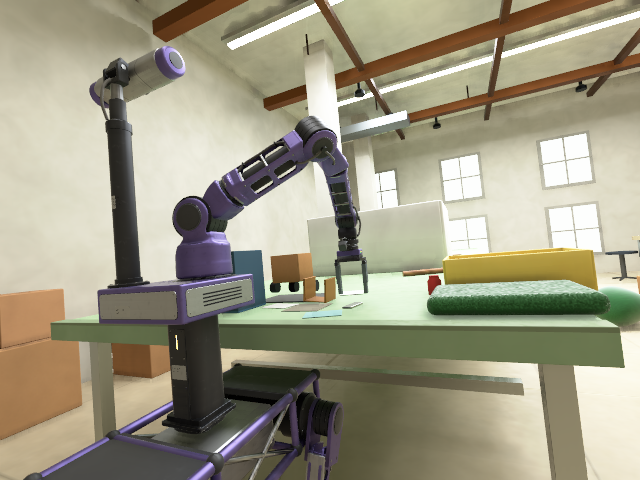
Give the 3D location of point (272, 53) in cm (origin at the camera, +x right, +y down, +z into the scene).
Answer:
(-76.1, -298.7, 508.6)

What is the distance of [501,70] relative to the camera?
624.9 cm

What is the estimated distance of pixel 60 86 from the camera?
301.1 centimetres

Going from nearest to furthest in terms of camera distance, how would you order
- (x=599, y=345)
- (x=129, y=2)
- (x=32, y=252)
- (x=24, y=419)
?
(x=599, y=345), (x=24, y=419), (x=32, y=252), (x=129, y=2)

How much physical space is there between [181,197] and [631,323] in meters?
5.118

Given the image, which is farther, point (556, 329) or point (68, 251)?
point (68, 251)

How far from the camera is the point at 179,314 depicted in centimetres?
62.9

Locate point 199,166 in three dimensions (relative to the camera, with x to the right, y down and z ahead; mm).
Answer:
(-1720, -1049, 4534)

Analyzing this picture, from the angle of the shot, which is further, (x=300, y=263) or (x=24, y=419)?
(x=24, y=419)

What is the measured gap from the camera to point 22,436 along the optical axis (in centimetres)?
202.2

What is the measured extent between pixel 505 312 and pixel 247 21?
5.010 m

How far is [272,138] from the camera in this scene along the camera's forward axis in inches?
253.78

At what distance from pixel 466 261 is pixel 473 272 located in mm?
42

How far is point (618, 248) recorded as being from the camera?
6.929m

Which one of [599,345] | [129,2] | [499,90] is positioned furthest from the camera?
[499,90]

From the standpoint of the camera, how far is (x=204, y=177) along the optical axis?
15.095ft

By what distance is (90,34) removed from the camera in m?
3.319

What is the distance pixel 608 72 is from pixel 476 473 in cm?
753.0

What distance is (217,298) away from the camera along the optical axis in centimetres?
71.5

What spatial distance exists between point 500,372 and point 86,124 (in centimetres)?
432.4

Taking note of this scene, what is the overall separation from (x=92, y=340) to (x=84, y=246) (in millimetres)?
2312

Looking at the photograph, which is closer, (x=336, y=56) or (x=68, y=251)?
(x=68, y=251)

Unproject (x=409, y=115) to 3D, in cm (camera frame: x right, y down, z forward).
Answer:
(201.1, -279.7, 713.5)
